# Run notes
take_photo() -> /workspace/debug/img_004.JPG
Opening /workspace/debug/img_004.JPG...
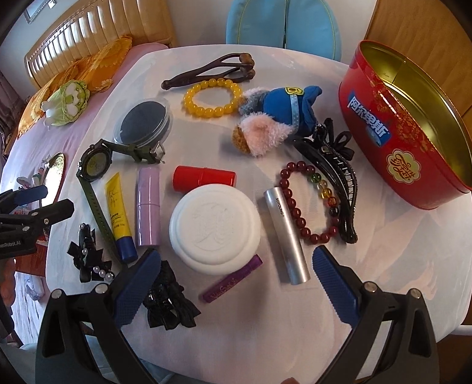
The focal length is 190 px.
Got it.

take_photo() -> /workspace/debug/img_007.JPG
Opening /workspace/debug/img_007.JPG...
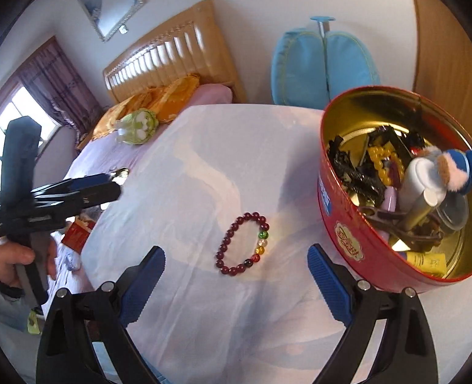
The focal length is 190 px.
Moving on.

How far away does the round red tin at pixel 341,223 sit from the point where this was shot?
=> Approximately 0.137 m.
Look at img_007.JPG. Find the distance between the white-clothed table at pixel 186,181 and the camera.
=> Approximately 0.306 m.
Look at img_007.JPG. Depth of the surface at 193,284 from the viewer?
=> Approximately 0.204 m.
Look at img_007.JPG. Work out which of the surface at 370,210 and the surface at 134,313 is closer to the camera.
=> The surface at 134,313.
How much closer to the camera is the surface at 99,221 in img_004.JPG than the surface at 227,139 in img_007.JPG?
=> 0.182 m.
